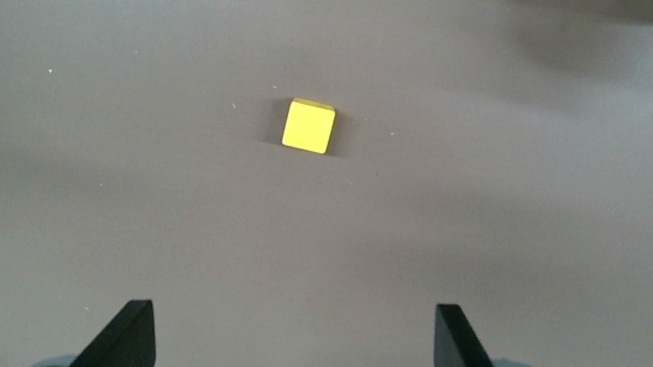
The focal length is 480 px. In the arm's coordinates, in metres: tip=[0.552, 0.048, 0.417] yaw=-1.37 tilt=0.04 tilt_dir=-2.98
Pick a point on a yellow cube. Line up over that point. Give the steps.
Yellow cube: at (309, 127)
Going straight down, the gripper lands at: (318, 143)
Offset right in the image ≈ -0.009 m
Offset up in the image ≈ 0.018 m
Image right, in the arm's axes = (cos(yaw), sin(yaw)) = (cos(-1.37), sin(-1.37)) = (0.199, -0.980)
Image up, in the arm's axes = (-sin(yaw), cos(yaw)) = (0.980, 0.199)
Move = offset right · image right + offset up · image up = -0.009 · (0.199, -0.980) + 0.018 · (0.980, 0.199) = (0.016, 0.012) m
Target = tip + move = (0.552, 0.048) + (0.016, 0.012) = (0.568, 0.060) m
Length of the move = √(0.016² + 0.012²) = 0.02000 m
Lined up before moving (within 0.02 m)? 0.02000 ≥ 0.02, so no
